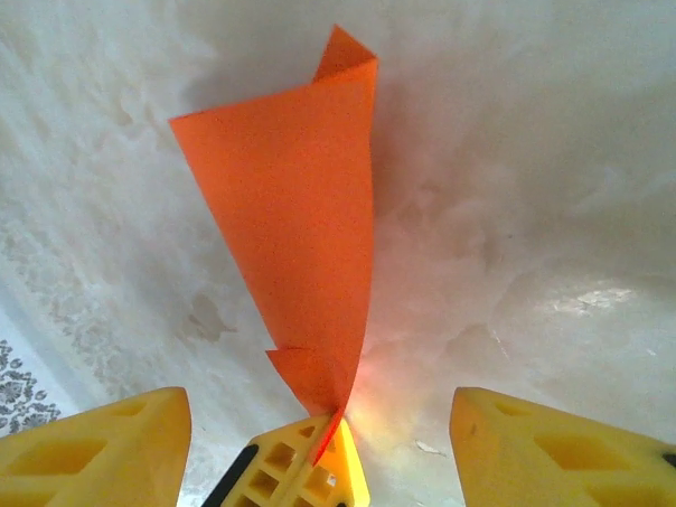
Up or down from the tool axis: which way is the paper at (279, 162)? It's up in the gripper's frame.
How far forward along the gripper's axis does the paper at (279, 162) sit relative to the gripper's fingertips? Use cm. About 6.3 centimetres, forward only.
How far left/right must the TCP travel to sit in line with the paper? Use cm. Approximately 1.2 centimetres to the left.
